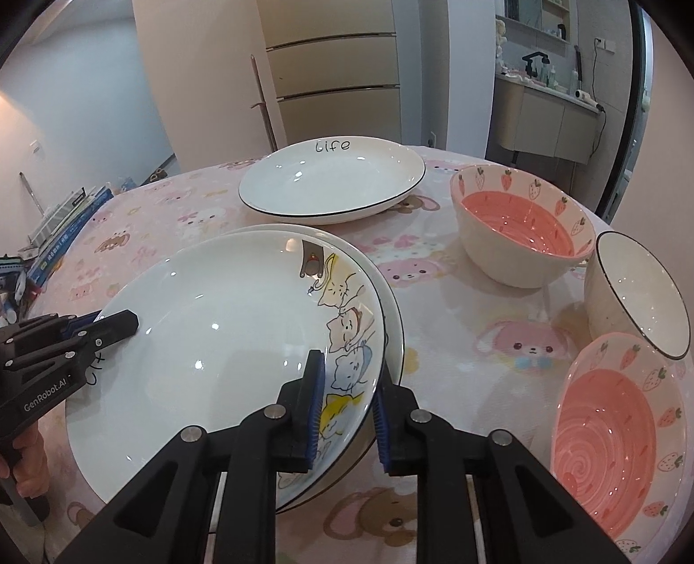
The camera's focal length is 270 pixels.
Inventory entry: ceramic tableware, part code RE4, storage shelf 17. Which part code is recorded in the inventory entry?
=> Part code RE4
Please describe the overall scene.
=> Several plates and bowls are arranged on a table covered with a pale pink cloth printed with cartoon animals. Black grippers are positioned around a white plate in the foreground, and a hand is partly visible at the left edge. Behind the table are a cabinet with drawers and a washroom area with a sink counter.
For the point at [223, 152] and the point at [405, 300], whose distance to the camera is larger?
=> point at [223, 152]
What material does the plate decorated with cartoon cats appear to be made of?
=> The plate appears to be made of glazed ceramic.
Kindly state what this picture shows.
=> The picture shows black grippers handling a white plate above a table set with other plates and bowls in an indoor room.
